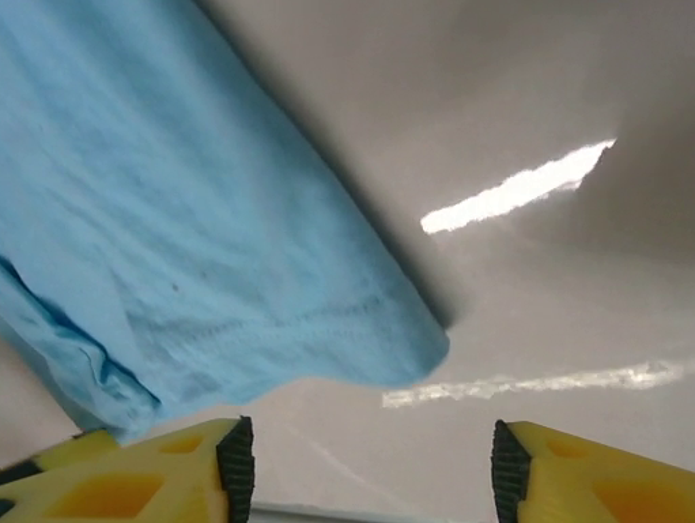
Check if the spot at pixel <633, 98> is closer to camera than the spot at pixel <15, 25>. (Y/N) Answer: Y
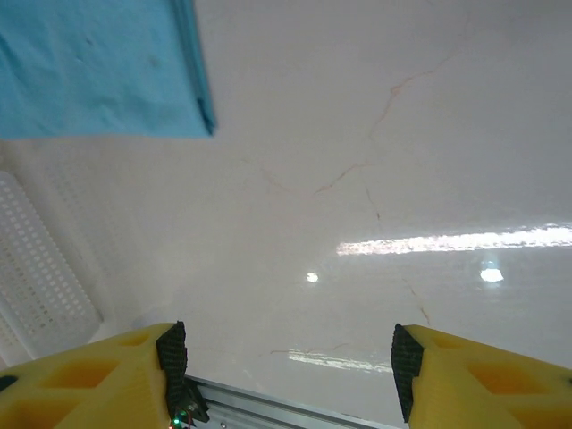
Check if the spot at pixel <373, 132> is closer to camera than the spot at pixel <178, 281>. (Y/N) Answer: Y
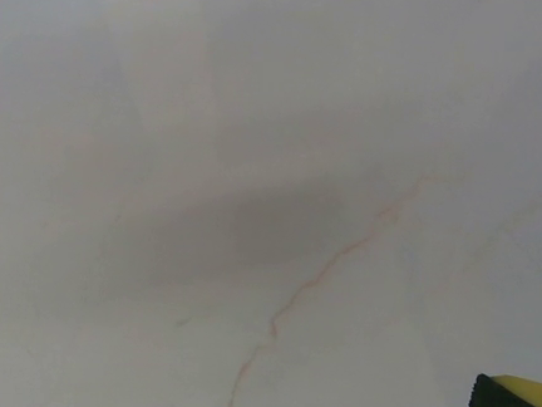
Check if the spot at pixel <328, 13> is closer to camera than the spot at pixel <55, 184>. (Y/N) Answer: N
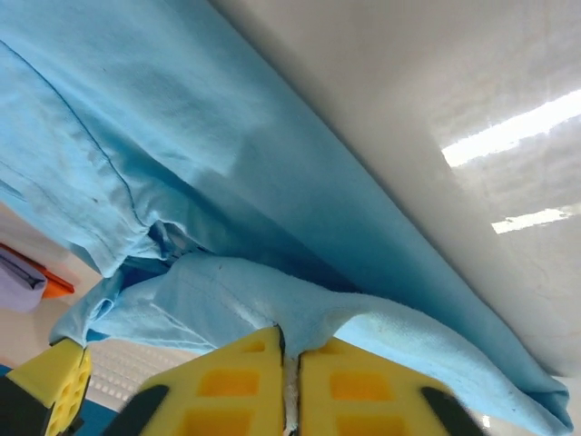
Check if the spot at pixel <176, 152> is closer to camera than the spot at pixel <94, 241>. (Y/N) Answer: Y
